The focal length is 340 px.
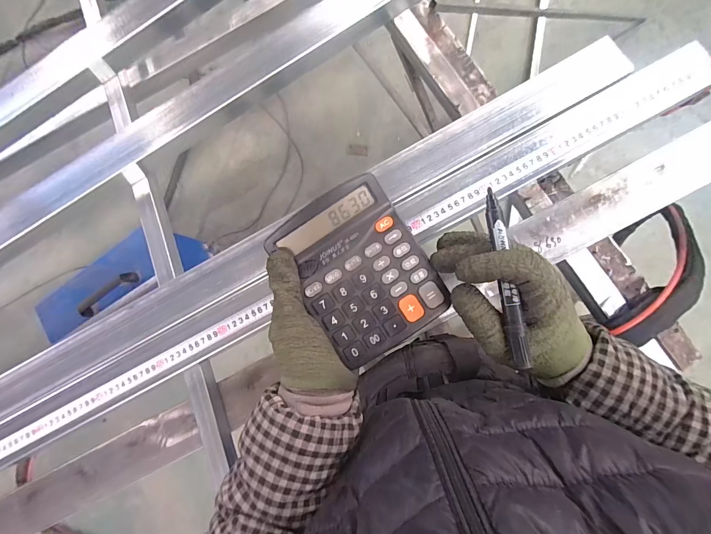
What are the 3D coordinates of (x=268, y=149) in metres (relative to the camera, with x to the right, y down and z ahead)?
(-0.357, -0.482, 1.385)

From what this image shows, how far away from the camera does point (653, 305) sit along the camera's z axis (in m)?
0.52

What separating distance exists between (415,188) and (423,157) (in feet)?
0.14

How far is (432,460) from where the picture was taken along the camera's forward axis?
0.21 metres

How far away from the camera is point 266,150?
54.39 inches

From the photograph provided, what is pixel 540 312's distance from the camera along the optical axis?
10.15 inches

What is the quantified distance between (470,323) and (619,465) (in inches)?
4.73

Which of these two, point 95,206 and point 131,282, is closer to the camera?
point 131,282

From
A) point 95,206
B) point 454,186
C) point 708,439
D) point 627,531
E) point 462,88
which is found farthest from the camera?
point 95,206

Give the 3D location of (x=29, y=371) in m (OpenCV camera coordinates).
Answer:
(-0.481, 0.154, 0.500)

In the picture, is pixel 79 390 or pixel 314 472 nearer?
pixel 314 472

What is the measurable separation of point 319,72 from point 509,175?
3.892ft

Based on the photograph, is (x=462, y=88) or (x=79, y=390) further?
(x=462, y=88)

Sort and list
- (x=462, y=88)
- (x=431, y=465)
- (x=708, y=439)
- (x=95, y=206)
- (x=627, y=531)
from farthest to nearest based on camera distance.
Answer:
(x=95, y=206), (x=462, y=88), (x=708, y=439), (x=431, y=465), (x=627, y=531)

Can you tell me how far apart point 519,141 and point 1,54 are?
2.39 meters

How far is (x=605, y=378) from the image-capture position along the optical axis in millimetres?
275

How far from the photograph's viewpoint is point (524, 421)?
23.3 cm

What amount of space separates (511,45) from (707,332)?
4.315 ft

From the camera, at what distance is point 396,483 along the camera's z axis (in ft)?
0.68

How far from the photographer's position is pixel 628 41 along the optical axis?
4.465 ft

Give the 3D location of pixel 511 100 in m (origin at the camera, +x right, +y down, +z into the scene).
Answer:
(0.211, -0.225, 0.458)

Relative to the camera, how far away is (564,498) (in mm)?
183

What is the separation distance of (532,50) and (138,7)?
4.574 ft
